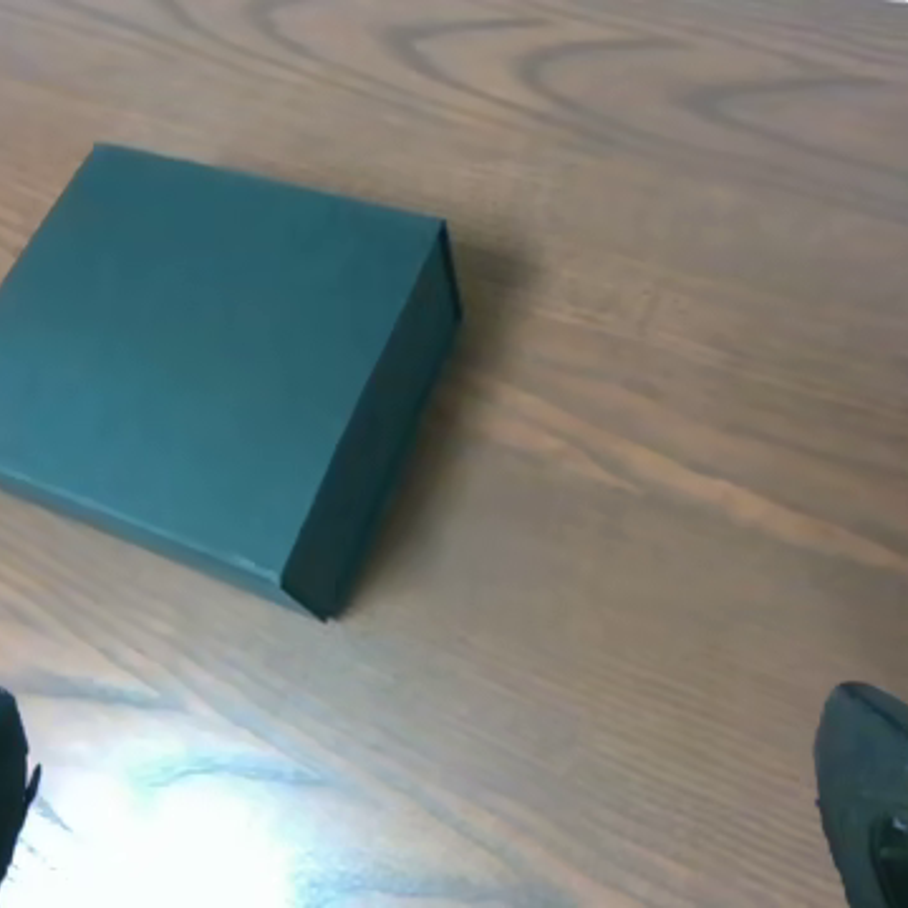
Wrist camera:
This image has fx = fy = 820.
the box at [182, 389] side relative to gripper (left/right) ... Left
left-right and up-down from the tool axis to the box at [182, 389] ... Left by 4.0 in, down by 2.1 in
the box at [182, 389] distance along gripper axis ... 10.5 in
